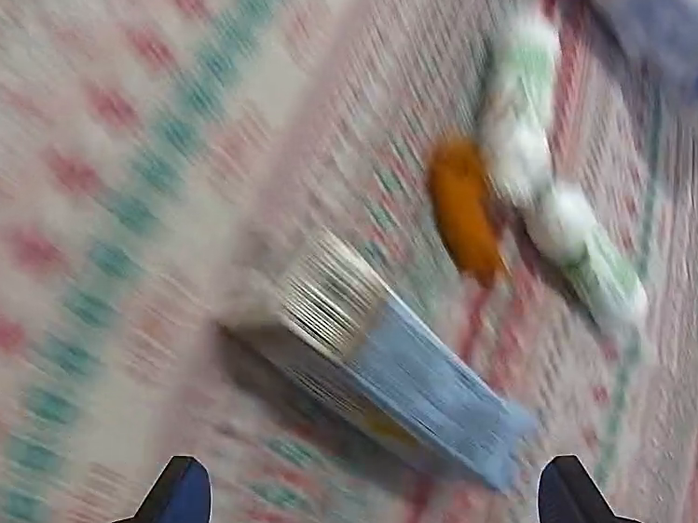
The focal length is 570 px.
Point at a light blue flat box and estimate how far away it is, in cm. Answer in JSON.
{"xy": [396, 388], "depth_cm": 17.8}
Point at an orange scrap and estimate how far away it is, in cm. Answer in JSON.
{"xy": [466, 211], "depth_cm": 25.0}
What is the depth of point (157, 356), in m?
0.18
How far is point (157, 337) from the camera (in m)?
0.18
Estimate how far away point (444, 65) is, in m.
0.27
